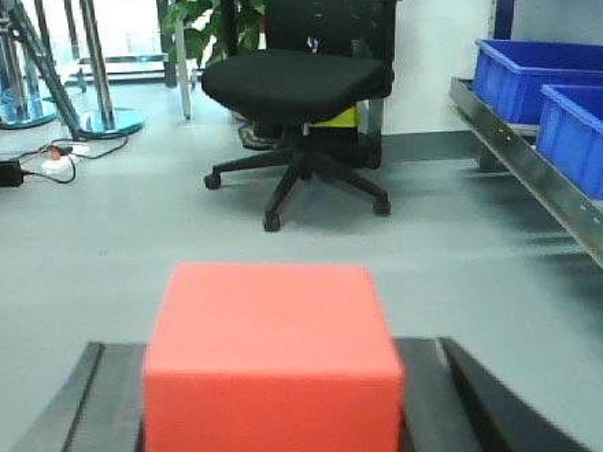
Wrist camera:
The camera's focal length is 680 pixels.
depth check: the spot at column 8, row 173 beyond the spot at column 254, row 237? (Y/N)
Y
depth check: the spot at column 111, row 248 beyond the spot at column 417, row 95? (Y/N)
N
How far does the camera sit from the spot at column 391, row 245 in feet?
It's about 6.5 feet away.
